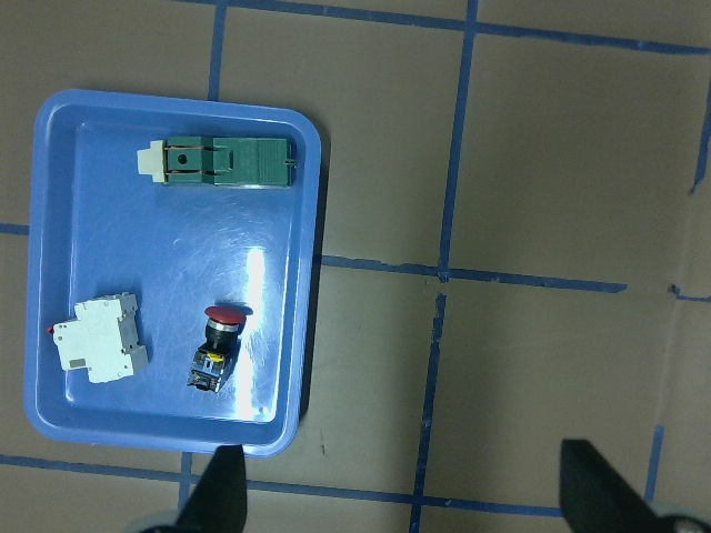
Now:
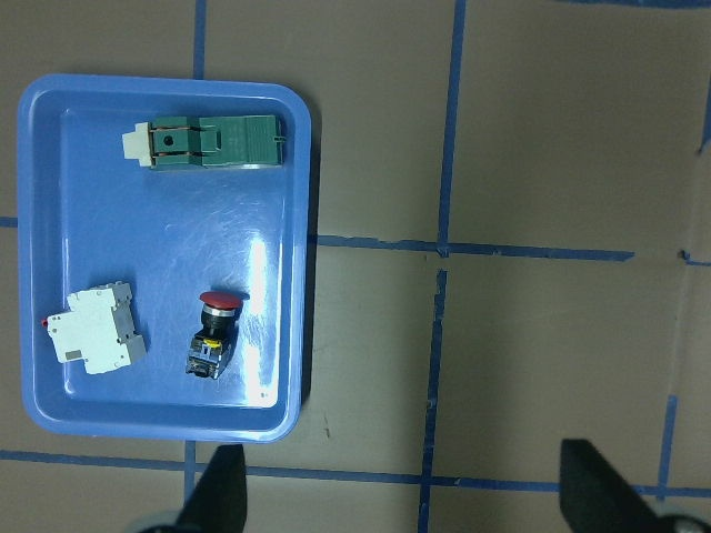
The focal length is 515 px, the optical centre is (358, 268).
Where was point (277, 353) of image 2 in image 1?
[277, 369]
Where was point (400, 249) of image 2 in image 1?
[402, 272]
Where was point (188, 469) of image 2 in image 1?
[184, 480]
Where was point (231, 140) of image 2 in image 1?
[243, 161]
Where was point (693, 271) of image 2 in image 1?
[683, 305]
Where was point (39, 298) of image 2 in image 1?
[46, 305]
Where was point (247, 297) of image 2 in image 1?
[250, 312]
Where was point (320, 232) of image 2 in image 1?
[325, 252]
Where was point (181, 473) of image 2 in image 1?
[177, 484]
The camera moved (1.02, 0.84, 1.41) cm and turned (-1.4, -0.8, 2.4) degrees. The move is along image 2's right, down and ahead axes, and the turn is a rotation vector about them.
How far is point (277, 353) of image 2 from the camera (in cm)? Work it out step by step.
Same point in image 1: (277, 369)
Lens distortion: small
Corrected for the turn = (277, 369) rotated by (1.4, 0.8, -2.4) degrees = (289, 359)
Disparity in x = 289 - 277 = 12 px
Pixels from centre = 289 - 358 = -69 px
Depth = (focal length × move right - pixels from centre × move ahead) / disparity = (515 × 1.02 - (-69) × 1.41) / 12 = (525.3 - (-97.29)) / 12 = 622.59 / 12 = 51.9 cm
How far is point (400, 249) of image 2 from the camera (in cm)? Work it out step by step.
Same point in image 1: (402, 272)
Lens distortion: small
Corrected for the turn = (402, 272) rotated by (1.4, 0.8, -2.4) degrees = (409, 257)
Disparity in x = 409 - 400 = 9 px, too small to triangulate
Depth ≈ 49.8 cm
